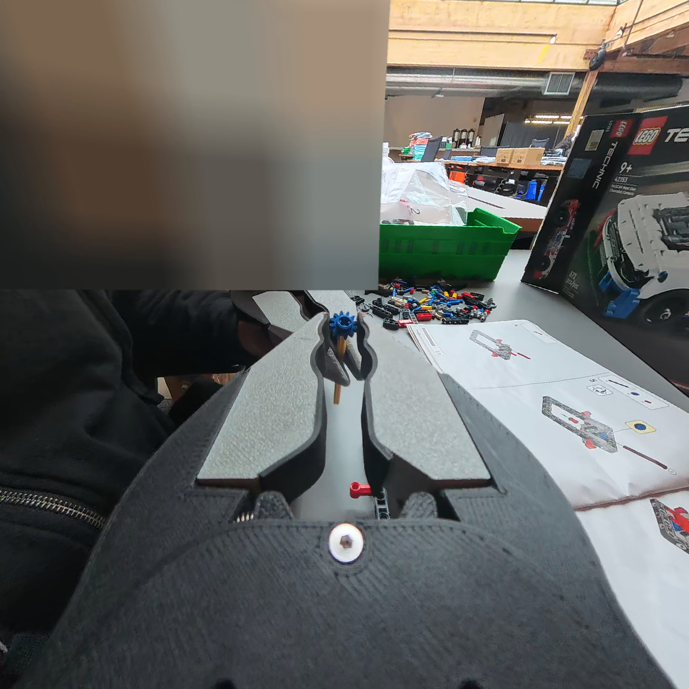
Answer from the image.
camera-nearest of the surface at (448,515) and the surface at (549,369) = the surface at (448,515)
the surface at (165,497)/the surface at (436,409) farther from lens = the surface at (436,409)
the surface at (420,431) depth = 0.08 m
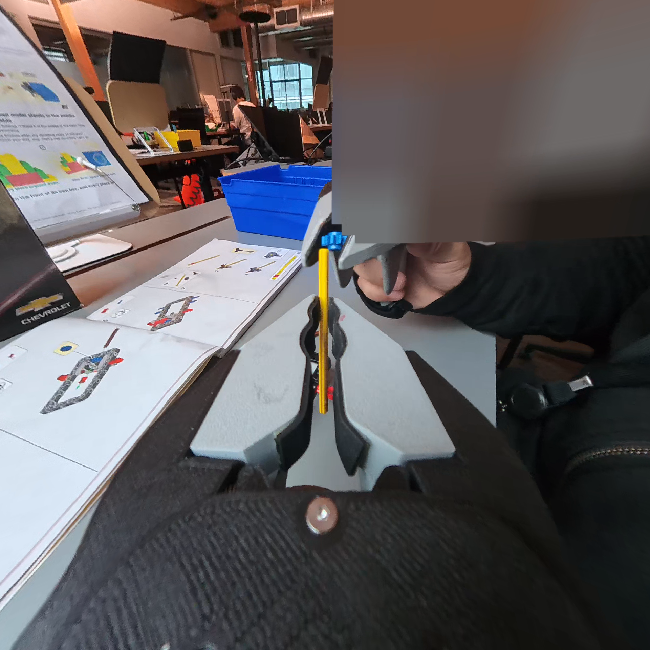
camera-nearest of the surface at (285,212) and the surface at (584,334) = the surface at (584,334)
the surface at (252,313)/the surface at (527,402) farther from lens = the surface at (252,313)
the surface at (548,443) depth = 0.21 m
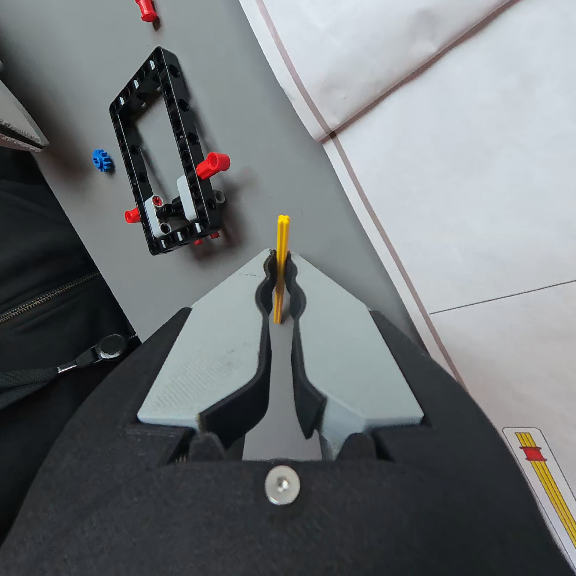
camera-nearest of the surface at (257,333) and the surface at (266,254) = the surface at (257,333)
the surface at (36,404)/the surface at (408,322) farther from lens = the surface at (36,404)
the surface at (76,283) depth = 0.30 m
